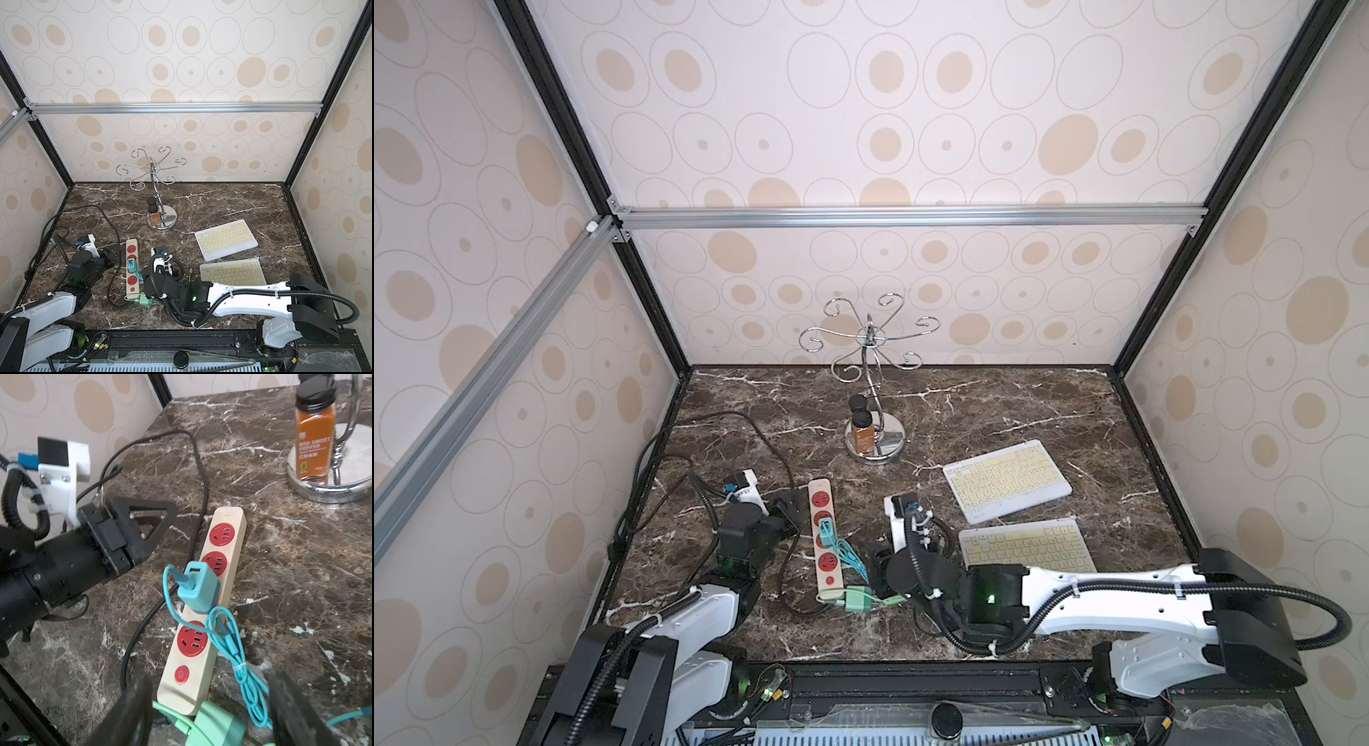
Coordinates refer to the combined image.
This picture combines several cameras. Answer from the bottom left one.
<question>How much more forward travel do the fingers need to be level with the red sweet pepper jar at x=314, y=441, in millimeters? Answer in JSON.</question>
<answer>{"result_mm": 246}</answer>
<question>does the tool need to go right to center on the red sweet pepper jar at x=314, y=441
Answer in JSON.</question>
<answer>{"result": true}</answer>
